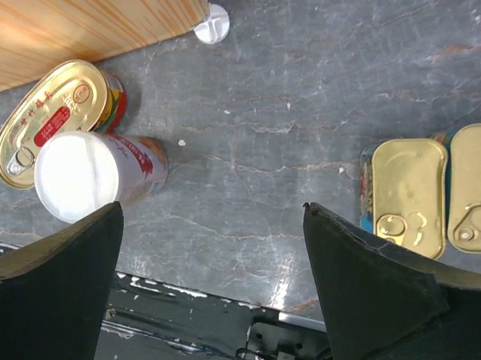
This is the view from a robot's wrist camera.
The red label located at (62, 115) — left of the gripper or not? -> Yes
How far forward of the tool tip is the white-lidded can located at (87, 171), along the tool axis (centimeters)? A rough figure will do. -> About 7 centimeters
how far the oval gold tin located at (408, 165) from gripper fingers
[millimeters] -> About 194 millimeters
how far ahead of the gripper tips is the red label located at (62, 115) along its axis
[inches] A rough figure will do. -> About 7 inches
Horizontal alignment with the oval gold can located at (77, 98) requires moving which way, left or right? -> Left
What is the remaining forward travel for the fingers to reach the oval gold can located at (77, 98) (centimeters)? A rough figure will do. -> About 18 centimeters
